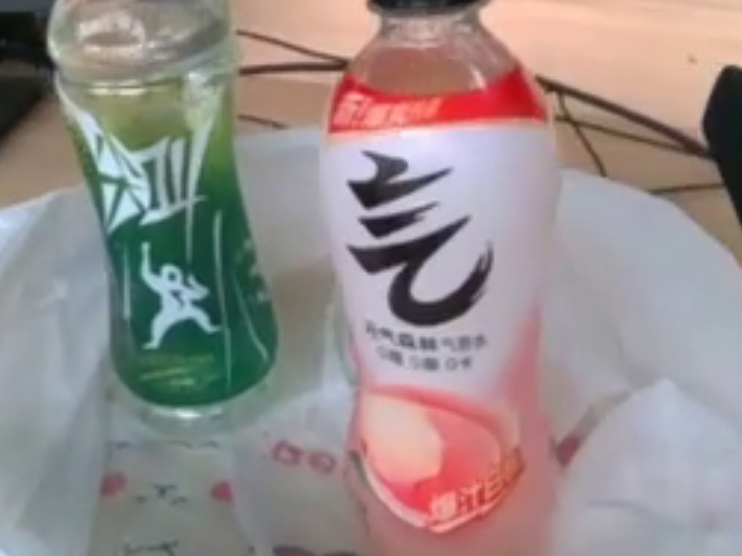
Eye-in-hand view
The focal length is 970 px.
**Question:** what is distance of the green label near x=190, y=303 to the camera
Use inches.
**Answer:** Its depth is about 14.5 in.

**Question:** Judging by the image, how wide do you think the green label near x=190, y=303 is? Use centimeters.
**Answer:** It measures about 5.2 cm.

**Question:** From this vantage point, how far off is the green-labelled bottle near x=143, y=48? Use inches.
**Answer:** 12.8 in.

